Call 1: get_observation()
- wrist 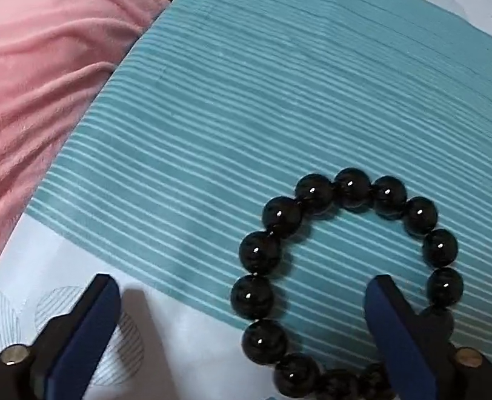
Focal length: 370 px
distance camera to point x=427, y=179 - 15 cm
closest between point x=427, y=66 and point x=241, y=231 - Point x=241, y=231
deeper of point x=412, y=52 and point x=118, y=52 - Point x=118, y=52
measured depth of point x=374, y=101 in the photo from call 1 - 16 cm
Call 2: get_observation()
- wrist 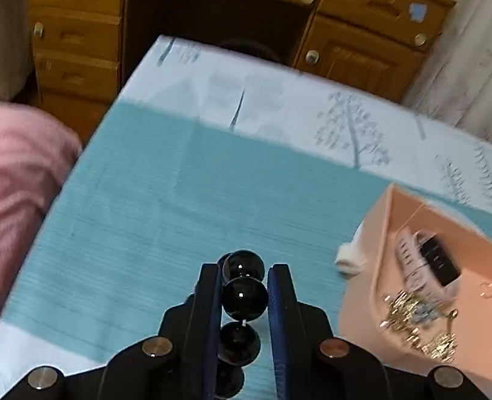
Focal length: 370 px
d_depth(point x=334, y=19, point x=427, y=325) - 60 cm
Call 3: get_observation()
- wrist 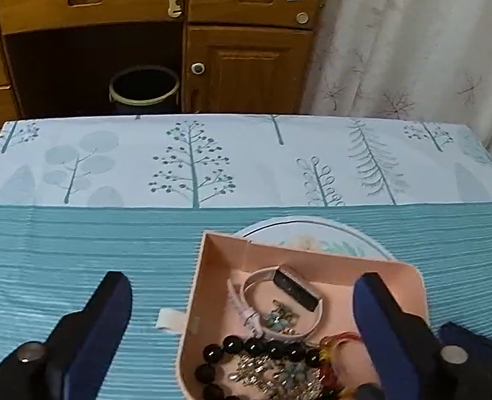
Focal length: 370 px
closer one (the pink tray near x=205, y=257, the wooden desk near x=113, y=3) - The pink tray
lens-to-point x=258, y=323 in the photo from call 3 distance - 26 cm
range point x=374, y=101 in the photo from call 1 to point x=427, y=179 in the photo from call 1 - 4 cm
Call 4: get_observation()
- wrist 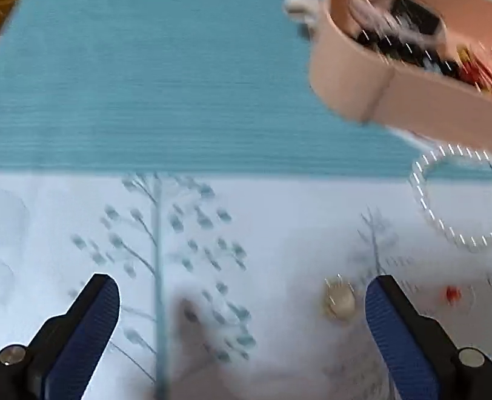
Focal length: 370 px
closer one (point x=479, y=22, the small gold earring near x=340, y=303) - The small gold earring near x=340, y=303
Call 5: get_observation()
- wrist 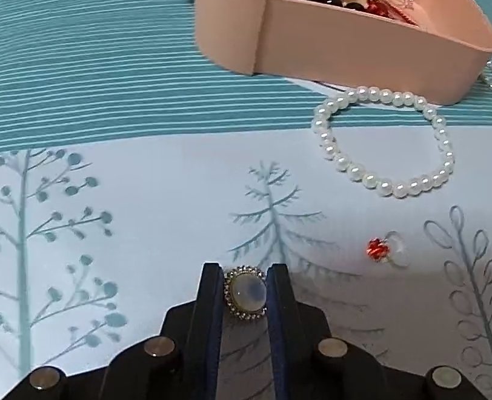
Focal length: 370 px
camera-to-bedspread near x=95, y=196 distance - 14 cm
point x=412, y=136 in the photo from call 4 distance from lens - 20 cm
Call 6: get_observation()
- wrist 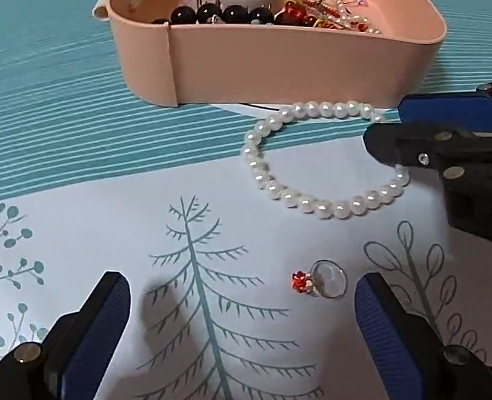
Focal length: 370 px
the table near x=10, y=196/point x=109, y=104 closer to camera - The table near x=10, y=196
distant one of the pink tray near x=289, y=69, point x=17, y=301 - The pink tray near x=289, y=69
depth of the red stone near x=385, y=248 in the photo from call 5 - 14 cm
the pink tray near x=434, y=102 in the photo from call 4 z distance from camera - 18 cm
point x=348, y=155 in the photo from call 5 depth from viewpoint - 16 cm
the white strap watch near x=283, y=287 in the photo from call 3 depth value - 29 cm
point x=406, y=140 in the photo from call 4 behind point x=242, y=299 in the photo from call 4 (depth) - 4 cm
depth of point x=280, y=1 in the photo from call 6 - 20 cm
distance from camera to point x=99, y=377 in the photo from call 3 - 8 cm
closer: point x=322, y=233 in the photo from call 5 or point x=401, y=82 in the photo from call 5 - Point x=322, y=233 in the photo from call 5
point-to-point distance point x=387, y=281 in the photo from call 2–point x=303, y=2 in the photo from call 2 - 78 cm
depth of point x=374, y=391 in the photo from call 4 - 14 cm
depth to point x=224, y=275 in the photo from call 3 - 30 cm
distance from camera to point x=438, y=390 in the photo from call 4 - 7 cm
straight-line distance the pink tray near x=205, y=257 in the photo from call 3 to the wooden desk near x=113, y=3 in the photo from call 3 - 76 cm
